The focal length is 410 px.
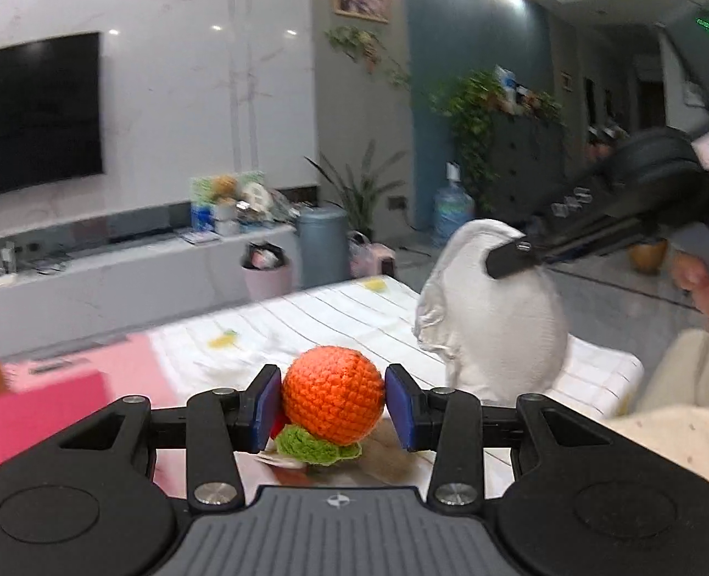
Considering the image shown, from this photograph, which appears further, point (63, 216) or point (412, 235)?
point (412, 235)

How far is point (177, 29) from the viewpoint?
158.7 centimetres

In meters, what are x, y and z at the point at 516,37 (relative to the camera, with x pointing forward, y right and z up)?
(3.101, 1.541, 2.315)

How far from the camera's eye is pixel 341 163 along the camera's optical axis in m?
2.37

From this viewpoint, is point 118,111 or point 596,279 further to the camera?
point 596,279

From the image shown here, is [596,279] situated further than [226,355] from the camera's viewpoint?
Yes

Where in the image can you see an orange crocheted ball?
(333, 396)

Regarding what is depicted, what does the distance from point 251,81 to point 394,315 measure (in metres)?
1.77

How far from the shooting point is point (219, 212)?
1.90 metres

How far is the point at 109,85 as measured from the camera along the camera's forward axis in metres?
1.49

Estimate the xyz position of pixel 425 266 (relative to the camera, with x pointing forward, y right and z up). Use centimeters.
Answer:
(237.9, 41.4, 12.4)

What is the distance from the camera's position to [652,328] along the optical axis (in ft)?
5.13

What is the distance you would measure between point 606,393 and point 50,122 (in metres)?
2.02

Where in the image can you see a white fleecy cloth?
(495,328)

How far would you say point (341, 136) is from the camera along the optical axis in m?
2.33

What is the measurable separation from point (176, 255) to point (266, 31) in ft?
4.25

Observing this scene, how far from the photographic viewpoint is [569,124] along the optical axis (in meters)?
3.90

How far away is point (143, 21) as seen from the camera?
147.2 centimetres

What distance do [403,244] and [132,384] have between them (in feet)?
7.94
